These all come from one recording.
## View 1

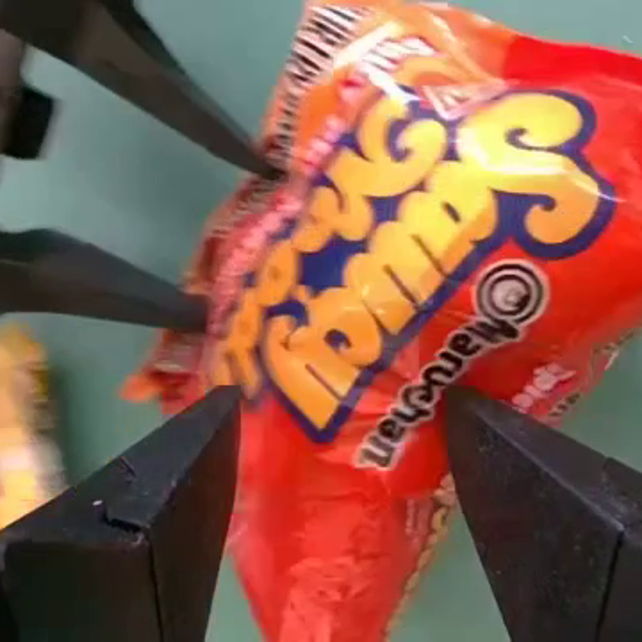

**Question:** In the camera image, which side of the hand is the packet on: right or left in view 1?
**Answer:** right

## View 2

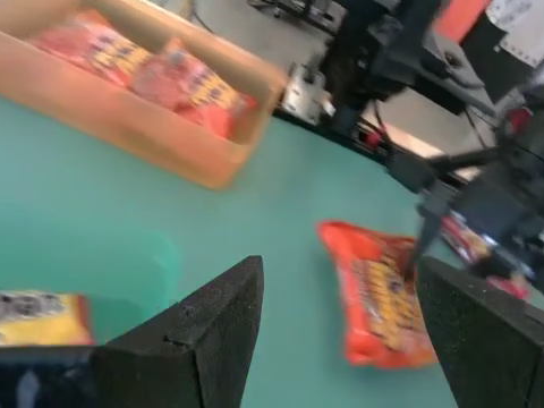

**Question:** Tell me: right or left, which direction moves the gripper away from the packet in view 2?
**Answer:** left

